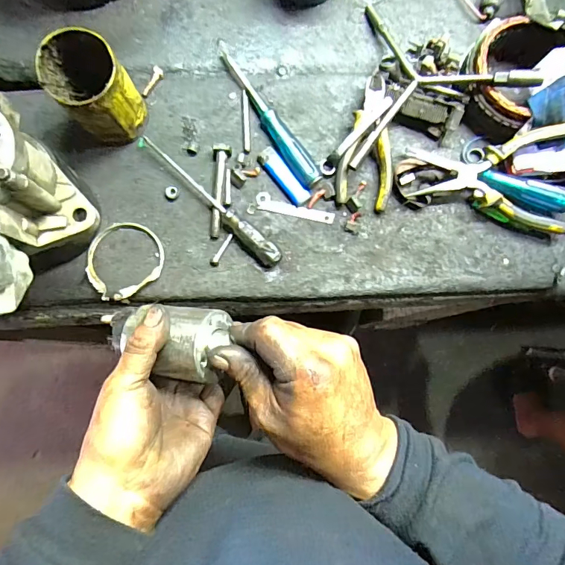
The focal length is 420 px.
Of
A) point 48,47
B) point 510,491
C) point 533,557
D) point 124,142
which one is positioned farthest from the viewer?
point 124,142

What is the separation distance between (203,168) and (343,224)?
182 millimetres

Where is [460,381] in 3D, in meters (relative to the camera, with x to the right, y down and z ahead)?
(0.531, 0.295, 1.243)

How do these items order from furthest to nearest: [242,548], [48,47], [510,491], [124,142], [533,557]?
[124,142]
[48,47]
[510,491]
[533,557]
[242,548]

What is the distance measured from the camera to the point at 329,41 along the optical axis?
517 millimetres

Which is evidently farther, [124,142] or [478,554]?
[124,142]

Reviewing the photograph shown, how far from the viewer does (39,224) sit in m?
0.37

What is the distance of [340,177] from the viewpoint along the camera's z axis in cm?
49.3

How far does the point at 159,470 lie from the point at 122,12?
1.688 ft

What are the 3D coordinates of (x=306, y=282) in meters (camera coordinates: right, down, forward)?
(0.029, 0.000, 0.491)

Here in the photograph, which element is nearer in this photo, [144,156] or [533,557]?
[533,557]

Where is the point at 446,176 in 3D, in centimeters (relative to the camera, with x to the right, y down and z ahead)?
(19.1, -12.4, 48.7)

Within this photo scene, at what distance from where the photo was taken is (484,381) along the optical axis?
1.28 metres

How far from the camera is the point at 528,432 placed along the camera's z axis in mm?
1204

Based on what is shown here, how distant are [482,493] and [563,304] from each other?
101.2cm

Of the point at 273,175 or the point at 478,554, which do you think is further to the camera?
the point at 273,175

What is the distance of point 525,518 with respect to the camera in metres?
0.28

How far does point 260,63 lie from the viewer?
0.51m

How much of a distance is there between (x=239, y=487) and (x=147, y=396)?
0.09 meters

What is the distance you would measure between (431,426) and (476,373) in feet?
0.68

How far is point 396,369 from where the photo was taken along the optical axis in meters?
1.26

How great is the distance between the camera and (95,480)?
25.9cm

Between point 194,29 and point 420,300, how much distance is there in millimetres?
439
